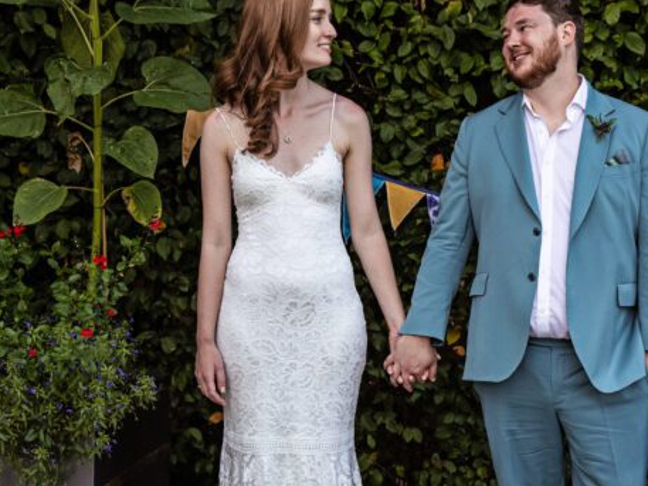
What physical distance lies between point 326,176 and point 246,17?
0.48 m

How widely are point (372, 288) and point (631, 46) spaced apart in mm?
1088

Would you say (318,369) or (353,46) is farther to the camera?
(353,46)

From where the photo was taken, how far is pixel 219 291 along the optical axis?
3392 millimetres

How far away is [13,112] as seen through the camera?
3742mm

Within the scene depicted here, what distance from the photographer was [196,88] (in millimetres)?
3719

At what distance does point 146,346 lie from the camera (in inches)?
161

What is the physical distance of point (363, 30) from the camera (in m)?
3.83

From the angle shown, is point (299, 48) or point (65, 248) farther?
point (65, 248)

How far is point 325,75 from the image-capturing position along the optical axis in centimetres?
389

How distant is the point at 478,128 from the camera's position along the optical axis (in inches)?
129

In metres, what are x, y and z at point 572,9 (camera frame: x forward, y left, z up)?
(3.14, -0.66, 0.62)

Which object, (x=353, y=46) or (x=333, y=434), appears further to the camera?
(x=353, y=46)

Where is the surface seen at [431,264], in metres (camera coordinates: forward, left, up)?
(3.27, -0.30, -0.06)

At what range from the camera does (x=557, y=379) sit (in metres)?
3.10

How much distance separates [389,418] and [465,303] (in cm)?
46

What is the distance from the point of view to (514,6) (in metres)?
3.13

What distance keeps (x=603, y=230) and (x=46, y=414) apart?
155cm

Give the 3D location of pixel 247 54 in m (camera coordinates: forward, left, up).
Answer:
(3.28, 0.21, 0.51)

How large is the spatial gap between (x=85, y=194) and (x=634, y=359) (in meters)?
1.98

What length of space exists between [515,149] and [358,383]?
0.79m
